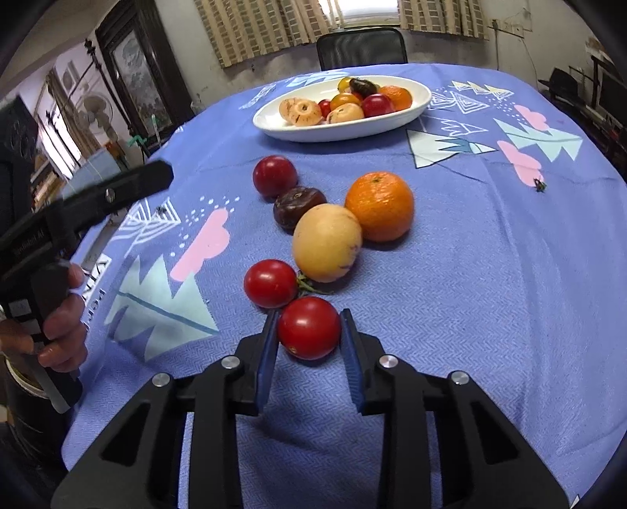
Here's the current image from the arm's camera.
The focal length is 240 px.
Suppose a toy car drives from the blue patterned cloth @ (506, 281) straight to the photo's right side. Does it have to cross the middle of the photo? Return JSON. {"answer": "no"}
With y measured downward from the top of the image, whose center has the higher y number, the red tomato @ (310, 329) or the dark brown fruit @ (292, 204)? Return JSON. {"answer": "the red tomato"}
